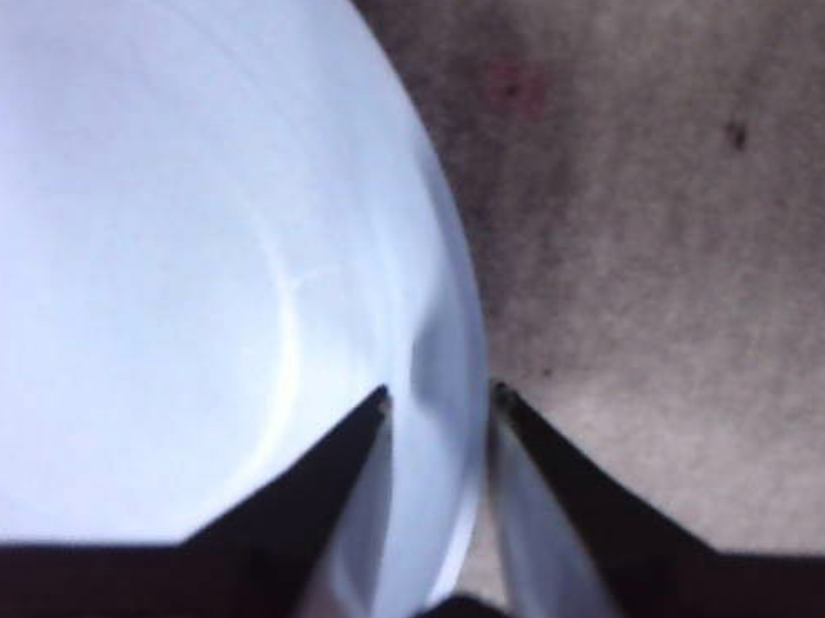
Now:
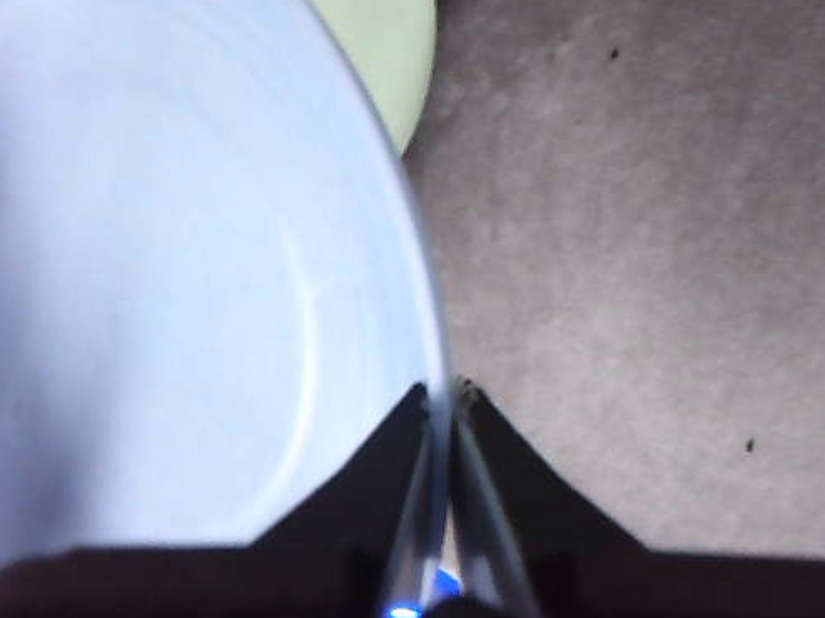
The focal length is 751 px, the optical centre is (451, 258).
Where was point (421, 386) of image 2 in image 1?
on the gripper
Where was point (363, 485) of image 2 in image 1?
on the gripper
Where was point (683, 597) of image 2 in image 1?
on the gripper
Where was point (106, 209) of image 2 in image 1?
out of view
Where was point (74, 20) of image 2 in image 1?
out of view
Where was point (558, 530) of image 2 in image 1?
on the gripper
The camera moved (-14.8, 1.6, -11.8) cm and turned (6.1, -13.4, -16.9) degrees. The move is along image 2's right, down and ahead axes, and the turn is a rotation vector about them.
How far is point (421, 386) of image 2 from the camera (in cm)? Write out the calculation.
In image 1: it moves with the camera, so can't triangulate
Depth ≈ 12.8 cm
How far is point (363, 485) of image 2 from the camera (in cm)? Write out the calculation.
In image 1: it moves with the camera, so can't triangulate
Depth ≈ 9.3 cm
